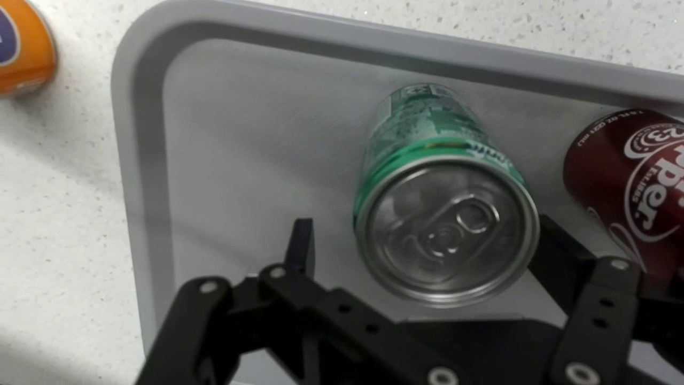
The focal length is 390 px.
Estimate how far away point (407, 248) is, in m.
0.124
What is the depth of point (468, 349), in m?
0.086
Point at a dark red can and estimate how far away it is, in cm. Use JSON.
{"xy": [623, 167], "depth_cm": 16.0}
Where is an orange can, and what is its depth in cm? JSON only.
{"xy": [27, 46], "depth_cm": 19.4}
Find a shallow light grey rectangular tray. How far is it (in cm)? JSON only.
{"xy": [253, 83], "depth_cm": 20.9}
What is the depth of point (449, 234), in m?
0.122
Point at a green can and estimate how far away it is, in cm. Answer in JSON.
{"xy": [447, 218], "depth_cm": 11.9}
